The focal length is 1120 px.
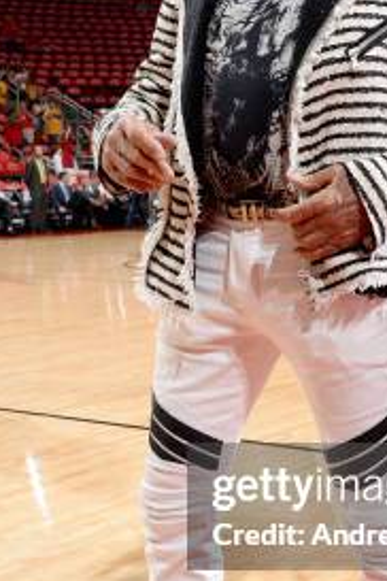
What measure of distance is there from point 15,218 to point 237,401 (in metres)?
13.4

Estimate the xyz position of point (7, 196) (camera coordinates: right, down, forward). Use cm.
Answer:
(-239, -121, 1468)

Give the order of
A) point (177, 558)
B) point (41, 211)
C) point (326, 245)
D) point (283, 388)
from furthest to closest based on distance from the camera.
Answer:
point (41, 211) → point (283, 388) → point (177, 558) → point (326, 245)

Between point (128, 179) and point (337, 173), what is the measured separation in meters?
0.31

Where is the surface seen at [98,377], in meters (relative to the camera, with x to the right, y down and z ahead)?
(-0.40, 0.37, 4.79)

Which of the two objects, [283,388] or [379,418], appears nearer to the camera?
[379,418]

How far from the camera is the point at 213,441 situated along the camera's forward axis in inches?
59.5

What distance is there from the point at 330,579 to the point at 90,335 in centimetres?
360

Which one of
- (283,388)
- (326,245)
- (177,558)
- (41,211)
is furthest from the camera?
(41,211)

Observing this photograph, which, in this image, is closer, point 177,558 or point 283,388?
point 177,558

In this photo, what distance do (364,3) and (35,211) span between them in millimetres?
13602

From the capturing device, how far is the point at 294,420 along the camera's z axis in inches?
154

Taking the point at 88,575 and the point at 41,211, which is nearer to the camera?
the point at 88,575

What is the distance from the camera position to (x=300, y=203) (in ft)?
4.19

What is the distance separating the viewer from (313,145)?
4.44ft

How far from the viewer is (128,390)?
4.52 meters

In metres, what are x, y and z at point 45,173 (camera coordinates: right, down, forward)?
(-1.93, -1.54, 14.89)

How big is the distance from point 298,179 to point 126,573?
153 centimetres

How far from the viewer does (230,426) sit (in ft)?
4.98

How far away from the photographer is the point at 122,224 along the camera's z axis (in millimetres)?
15993

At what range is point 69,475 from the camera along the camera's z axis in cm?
336

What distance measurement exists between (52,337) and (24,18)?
1889cm

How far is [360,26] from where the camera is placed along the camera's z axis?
4.40 feet
